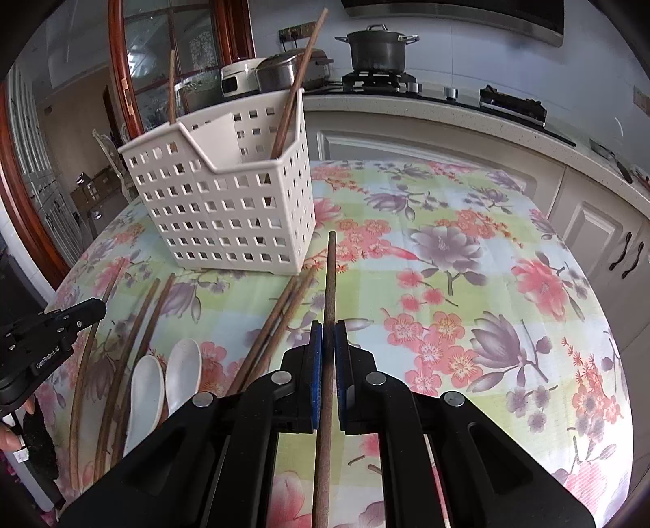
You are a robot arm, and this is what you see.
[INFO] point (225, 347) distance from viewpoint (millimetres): 176
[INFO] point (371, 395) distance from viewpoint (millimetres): 67
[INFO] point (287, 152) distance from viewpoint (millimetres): 155
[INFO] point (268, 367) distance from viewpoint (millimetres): 162
